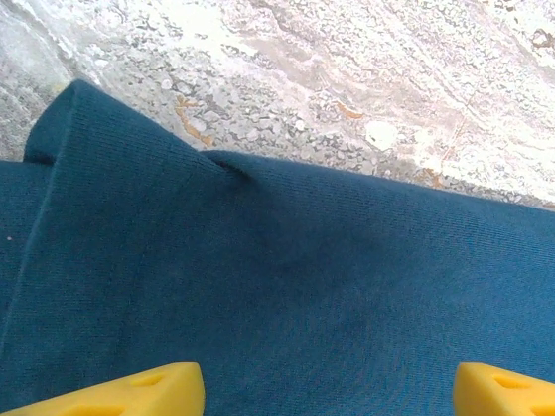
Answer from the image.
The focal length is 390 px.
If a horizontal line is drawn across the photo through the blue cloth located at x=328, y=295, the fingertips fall below it.
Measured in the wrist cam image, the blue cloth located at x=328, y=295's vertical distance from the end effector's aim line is 0.4 cm up.
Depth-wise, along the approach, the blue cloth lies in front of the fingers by 3.3 cm.
